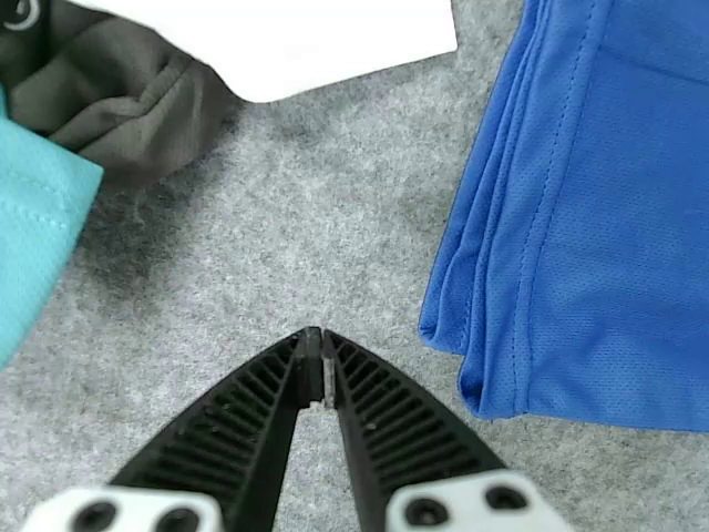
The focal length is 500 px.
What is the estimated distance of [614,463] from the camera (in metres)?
0.202

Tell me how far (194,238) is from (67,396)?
7.9 centimetres

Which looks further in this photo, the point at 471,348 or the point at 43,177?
the point at 471,348

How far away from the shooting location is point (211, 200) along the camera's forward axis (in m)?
0.167

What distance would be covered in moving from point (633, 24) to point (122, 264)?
17.9cm

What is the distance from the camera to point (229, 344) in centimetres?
18.3

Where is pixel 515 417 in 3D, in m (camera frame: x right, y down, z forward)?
(0.067, 0.061, 0.195)

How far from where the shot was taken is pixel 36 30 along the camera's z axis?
117 mm

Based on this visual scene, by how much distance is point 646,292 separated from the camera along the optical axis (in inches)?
6.88

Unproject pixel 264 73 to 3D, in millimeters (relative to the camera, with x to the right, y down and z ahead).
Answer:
(-19, -46, 126)

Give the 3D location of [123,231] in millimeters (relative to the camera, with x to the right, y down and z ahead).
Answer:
(-73, -10, 170)

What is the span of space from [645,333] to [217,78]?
0.542 ft

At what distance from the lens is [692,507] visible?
0.209 meters

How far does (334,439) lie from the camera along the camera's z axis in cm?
19.7

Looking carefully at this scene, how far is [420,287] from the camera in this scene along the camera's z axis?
0.581 feet

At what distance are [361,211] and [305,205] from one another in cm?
1.9

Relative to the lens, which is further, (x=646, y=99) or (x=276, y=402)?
(x=646, y=99)

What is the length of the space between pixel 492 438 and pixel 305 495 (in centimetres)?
7.8

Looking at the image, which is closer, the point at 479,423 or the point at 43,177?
the point at 43,177

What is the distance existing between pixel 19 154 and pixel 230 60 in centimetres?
5.2

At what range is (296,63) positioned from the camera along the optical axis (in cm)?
13.3
